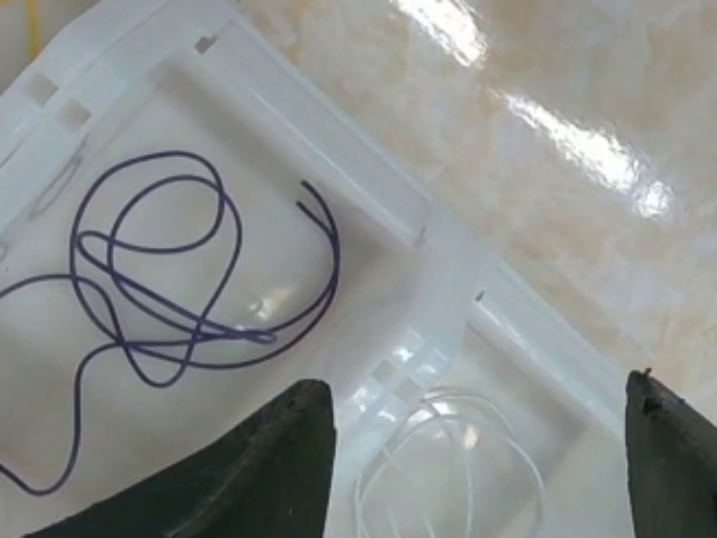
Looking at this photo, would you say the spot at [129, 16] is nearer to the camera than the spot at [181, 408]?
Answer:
Yep.
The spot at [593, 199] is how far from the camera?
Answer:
Estimated at 347 mm.
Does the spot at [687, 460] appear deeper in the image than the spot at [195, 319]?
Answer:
Nope.
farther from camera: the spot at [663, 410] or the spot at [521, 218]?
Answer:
The spot at [521, 218] is further.
